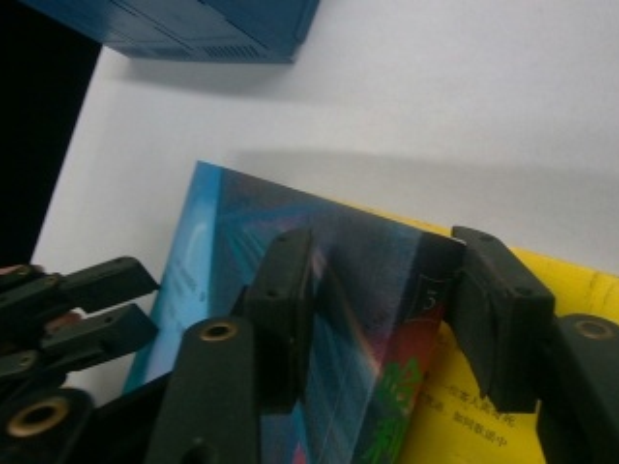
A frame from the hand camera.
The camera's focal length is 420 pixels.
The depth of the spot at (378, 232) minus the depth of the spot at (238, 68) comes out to -16.8 centimeters.
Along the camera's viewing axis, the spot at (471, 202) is 13.5 centimeters out.
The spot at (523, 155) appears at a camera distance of 12.6 centimeters.
